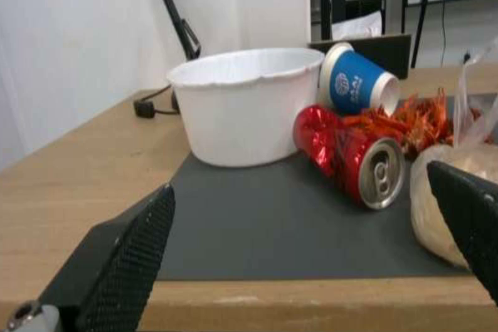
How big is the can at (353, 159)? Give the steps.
True span ≈ 13.2 cm
Opposite edges: (293, 132), (403, 183)
Span in the image = √((403 - 293)² + (183 - 132)²) = 121 px
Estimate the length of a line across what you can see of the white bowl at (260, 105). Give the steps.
True span ≈ 17.6 cm
Opposite edges: (182, 118), (315, 96)
Span in the image = √((315 - 182)² + (118 - 96)²) = 135 px
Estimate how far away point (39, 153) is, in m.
0.537
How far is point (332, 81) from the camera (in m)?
0.520
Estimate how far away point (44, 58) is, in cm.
88.6
